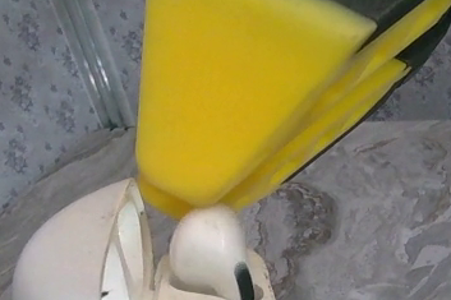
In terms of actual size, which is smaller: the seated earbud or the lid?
seated earbud
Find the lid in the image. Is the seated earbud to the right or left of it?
right
